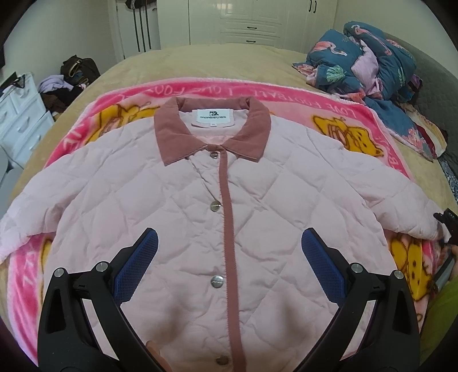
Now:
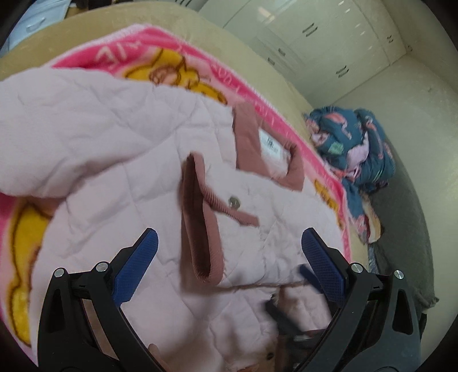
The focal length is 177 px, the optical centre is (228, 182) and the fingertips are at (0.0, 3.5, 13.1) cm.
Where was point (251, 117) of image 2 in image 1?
[171, 108]
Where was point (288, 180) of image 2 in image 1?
[237, 135]
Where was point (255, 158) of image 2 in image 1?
[178, 139]
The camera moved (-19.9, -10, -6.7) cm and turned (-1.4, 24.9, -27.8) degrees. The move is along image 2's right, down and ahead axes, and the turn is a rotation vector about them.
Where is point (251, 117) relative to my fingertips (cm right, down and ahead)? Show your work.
In image 1: (171, 108)
Lens distortion: large, but it mostly cancels out here
With the camera's turn undone = (171, 108) rotated by (1.4, -24.9, 27.8) degrees = (127, 42)
Disparity in x = 127 - 251 = -124 px
Pixels from centre = 127 - 228 = -101 px
Depth = (focal length * move right - pixels from centre * move ahead) / disparity = (177 * (-19.9) - (-101) * (-6.7)) / (-124) = (-3522.3 - 676.7) / (-124) = -4199 / (-124) = 33.9 cm
Right of the camera ~ 4.6 cm
Down from the camera ~ -13.0 cm
From the fingertips = (right, down, depth) - fingertips = (4.6, -13.0, 33.9) - (0.0, 3.5, 13.1) = (4.6, -16.5, 20.8) cm
If I closed now, would that point be between the fingertips? no
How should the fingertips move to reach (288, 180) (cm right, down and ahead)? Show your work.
In image 1: (237, 135)
Lens distortion: small
With the camera's turn undone = (237, 135) rotated by (1.4, -24.9, 27.8) degrees = (184, 119)
Disparity in x = 184 - 288 = -104 px
Pixels from centre = 184 - 228 = -44 px
Depth = (focal length * move right - pixels from centre * move ahead) / disparity = (177 * (-19.9) - (-44) * (-6.7)) / (-104) = (-3522.3 - 294.8) / (-104) = -3817.1 / (-104) = 36.7 cm
Right of the camera ~ 12.8 cm
Down from the camera ~ -0.3 cm
From the fingertips = (right, down, depth) - fingertips = (12.8, -0.3, 36.7) - (0.0, 3.5, 13.1) = (12.8, -3.8, 23.6) cm
If I closed now, would that point be between the fingertips? no
